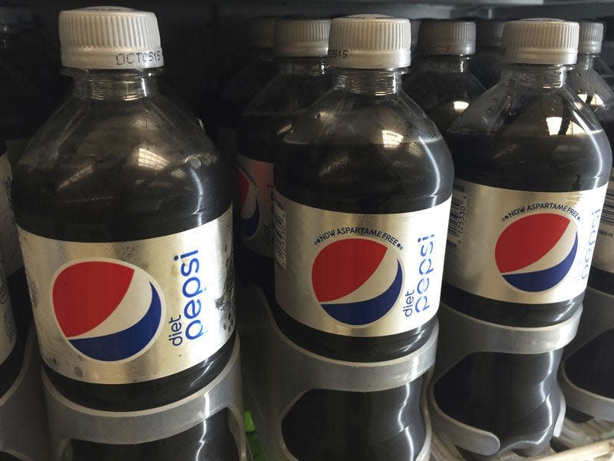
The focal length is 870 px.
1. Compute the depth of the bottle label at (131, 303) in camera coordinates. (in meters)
Depth: 0.27 meters.
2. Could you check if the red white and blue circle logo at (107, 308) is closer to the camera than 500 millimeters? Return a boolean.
True
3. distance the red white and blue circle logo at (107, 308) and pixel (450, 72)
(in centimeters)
They're about 19 centimeters apart.
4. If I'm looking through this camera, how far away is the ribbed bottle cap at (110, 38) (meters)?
Somewhere near 0.26 meters.
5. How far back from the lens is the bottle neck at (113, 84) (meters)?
Its depth is about 0.28 meters.
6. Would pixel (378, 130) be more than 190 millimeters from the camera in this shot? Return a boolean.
True
